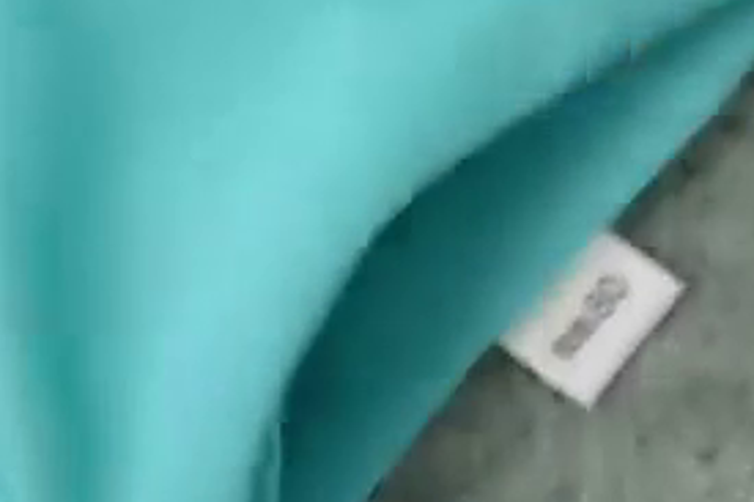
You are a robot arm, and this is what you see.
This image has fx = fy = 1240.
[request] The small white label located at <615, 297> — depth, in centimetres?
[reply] 12.5cm
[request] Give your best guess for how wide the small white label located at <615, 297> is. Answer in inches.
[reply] 0.4in
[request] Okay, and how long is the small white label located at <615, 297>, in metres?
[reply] 0.016m
